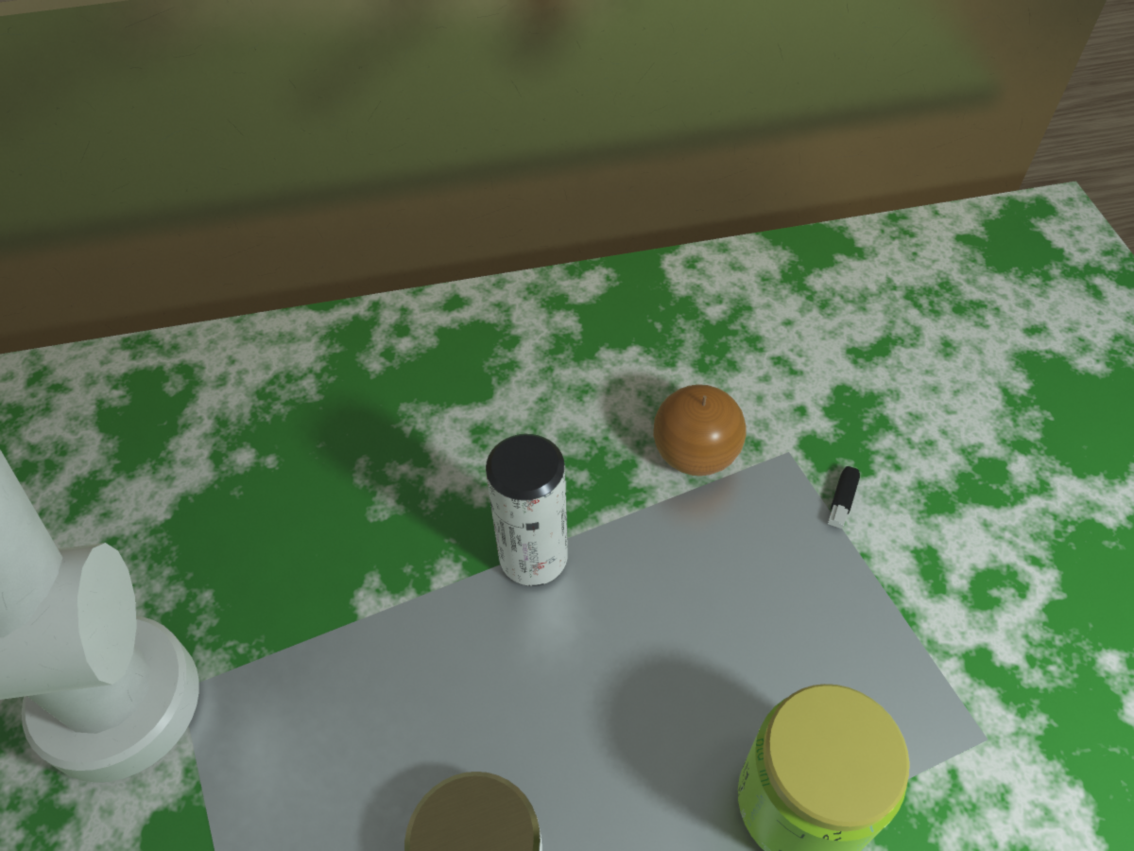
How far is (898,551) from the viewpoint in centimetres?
75.3

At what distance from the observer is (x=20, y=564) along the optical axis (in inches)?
20.51

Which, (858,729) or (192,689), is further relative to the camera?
(192,689)

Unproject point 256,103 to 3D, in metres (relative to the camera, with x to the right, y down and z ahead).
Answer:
(-0.266, -0.276, 0.831)

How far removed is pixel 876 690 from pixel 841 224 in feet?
1.58

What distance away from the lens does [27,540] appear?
0.52 metres

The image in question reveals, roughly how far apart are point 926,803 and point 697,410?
12.40 inches

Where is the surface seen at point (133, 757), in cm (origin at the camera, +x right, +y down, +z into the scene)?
(-28.7, 22.0, 64.2)

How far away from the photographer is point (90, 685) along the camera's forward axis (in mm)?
566

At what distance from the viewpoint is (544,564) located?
28.02 inches

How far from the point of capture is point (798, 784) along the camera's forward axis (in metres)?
0.55

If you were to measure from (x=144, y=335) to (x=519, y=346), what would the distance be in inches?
13.72

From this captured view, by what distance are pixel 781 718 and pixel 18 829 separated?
0.51 meters

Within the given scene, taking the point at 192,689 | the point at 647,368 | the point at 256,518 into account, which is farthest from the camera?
the point at 647,368

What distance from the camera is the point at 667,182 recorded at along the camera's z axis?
1.00 metres

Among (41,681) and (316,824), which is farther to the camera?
(316,824)

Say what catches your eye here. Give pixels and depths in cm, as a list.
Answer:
- jar (823, 772): 55.0 cm
- can (528, 508): 64.2 cm

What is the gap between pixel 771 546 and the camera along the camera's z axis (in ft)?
2.48
